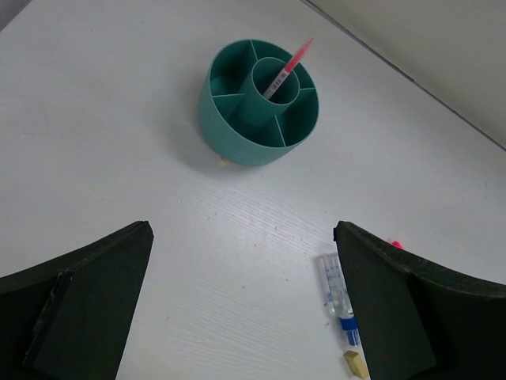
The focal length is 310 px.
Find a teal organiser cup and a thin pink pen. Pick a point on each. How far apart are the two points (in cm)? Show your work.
Teal organiser cup: pixel (251, 130), depth ≈ 41.0 cm
Thin pink pen: pixel (283, 74), depth ≈ 37.1 cm
Gap across the image ≈ 7.0 cm
Depth gap = 41.0 − 37.1 = 3.9 cm
Distance = √(gap across the image² + depth gap²) = √(7.0² + 3.9²) = 8.0 cm
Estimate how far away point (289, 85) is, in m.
0.381
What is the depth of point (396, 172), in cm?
56.0
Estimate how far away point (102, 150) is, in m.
0.379
